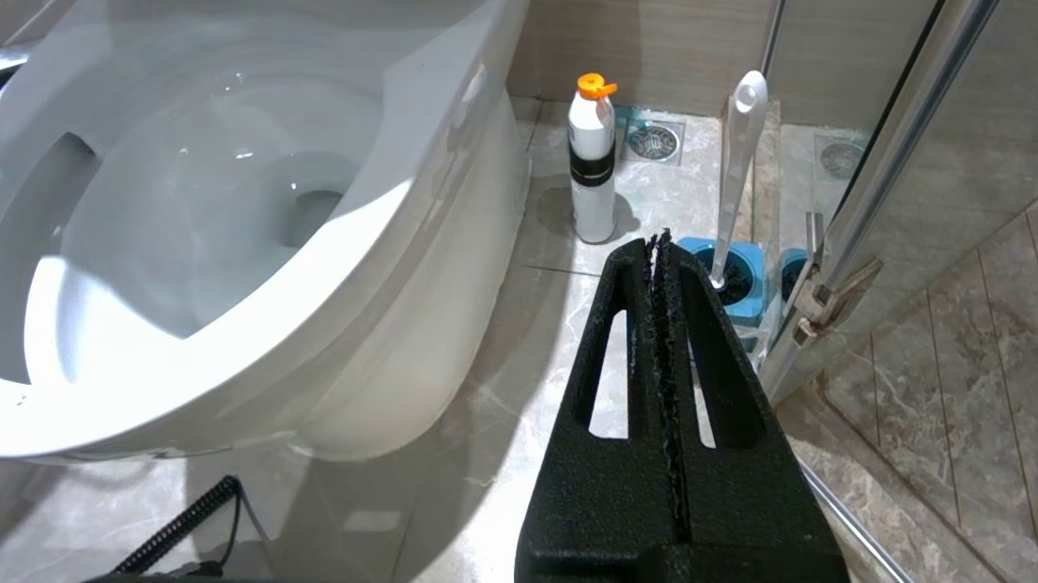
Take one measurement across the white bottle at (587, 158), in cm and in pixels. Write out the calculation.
Real span ≈ 5.5 cm
Edge pixels: (568, 158), (615, 158)
Apparent span = 615 − 568 = 47 px
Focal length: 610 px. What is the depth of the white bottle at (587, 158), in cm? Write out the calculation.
Distance from the camera = focal length × real span / apparent span = 610 × 5.5 / 47 = 71.4 cm
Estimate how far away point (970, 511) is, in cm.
61.8
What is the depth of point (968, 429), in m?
0.661
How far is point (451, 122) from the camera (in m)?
0.419
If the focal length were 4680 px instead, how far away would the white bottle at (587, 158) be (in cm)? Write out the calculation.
Distance from the camera = focal length × real span / apparent span = 4680 × 5.5 / 47 = 547.7 cm
